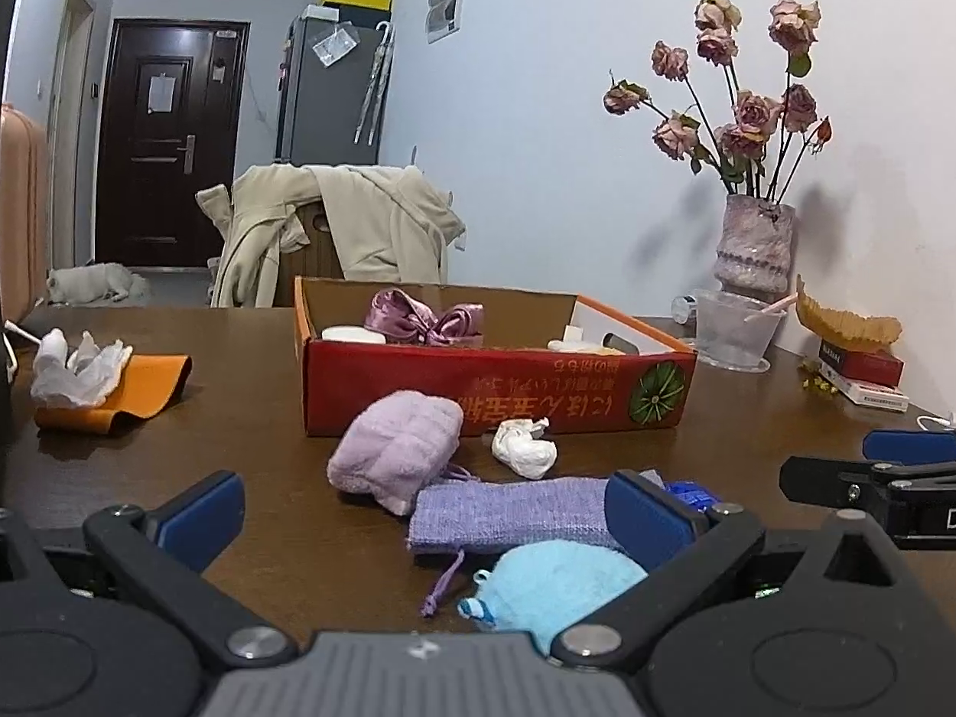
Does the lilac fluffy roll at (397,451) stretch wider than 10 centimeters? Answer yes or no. No
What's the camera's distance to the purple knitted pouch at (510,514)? ~26.6 centimeters
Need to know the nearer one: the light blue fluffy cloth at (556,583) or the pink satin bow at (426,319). The light blue fluffy cloth
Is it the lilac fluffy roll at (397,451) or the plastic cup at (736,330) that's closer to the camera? The lilac fluffy roll
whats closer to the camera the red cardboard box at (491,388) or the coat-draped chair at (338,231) The red cardboard box
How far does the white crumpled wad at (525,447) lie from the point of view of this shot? ~37.3 centimeters
